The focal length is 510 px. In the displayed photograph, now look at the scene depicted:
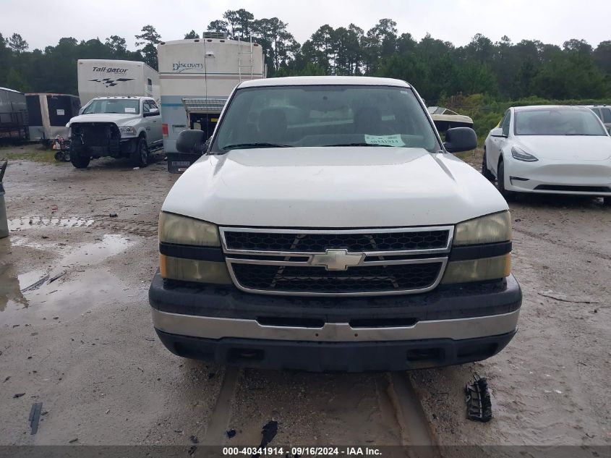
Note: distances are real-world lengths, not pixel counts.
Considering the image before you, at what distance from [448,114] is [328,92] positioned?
20.0m

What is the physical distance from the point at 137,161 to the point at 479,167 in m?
9.55

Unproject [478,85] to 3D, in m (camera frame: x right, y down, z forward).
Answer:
(18.27, -15.21, 54.09)

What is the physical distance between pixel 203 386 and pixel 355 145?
6.40ft

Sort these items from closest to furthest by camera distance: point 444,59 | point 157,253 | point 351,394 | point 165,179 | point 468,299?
point 468,299 → point 351,394 → point 157,253 → point 165,179 → point 444,59

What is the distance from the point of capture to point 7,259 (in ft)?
19.4

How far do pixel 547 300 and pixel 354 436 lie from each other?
2.68 meters

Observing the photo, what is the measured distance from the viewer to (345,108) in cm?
399

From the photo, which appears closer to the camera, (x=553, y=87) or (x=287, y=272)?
(x=287, y=272)

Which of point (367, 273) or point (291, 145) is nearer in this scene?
point (367, 273)

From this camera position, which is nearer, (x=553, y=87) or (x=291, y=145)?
(x=291, y=145)

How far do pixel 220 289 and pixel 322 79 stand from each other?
7.98ft

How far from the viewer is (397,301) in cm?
252

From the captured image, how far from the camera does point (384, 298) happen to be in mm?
2535

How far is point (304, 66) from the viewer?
68062mm

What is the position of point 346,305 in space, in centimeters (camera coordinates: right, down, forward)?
(20, 37, 248)

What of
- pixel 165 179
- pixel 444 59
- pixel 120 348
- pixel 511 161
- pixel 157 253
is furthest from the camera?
pixel 444 59

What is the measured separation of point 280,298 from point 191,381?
3.61 ft

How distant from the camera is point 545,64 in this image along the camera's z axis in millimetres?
63812

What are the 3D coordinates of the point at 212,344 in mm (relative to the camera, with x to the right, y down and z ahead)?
(-465, 573, 2549)

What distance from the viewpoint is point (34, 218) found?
8.12 metres

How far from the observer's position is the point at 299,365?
8.21 feet

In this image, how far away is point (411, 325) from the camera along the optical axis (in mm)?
2477
